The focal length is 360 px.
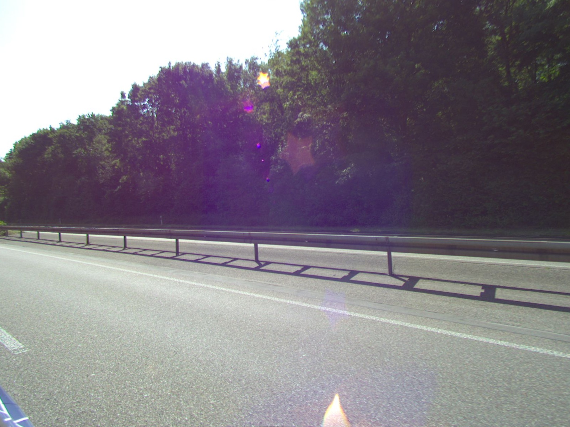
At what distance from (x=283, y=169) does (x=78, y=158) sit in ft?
172

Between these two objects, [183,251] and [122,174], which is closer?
[183,251]

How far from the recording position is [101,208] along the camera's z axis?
50766mm

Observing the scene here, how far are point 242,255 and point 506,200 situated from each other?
1597cm

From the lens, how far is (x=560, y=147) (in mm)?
18427

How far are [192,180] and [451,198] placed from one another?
27.4m

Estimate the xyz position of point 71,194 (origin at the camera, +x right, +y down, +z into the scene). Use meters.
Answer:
(-36.32, -3.16, 59.38)

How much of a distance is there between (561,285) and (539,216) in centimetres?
1510

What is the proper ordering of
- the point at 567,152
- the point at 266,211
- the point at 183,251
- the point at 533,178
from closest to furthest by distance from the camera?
the point at 183,251
the point at 567,152
the point at 533,178
the point at 266,211

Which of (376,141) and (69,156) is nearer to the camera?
(376,141)

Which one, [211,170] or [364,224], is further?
[211,170]

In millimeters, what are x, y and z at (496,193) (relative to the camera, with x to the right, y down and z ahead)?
(11731, -1088, 20073)

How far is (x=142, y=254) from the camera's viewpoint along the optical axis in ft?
43.8

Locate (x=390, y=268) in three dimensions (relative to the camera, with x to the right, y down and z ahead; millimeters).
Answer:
(2433, 1222, 8256)

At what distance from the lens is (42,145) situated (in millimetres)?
68164

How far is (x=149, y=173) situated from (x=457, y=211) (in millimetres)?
34654

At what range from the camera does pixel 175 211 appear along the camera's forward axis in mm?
40721

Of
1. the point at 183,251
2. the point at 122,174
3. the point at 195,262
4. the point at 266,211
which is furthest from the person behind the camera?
the point at 122,174

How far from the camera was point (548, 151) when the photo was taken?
18.4 m

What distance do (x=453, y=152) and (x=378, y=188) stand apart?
5.01 m

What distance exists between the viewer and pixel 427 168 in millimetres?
22100

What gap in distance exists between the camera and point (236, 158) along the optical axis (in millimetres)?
33201

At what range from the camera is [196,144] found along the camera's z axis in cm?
4398
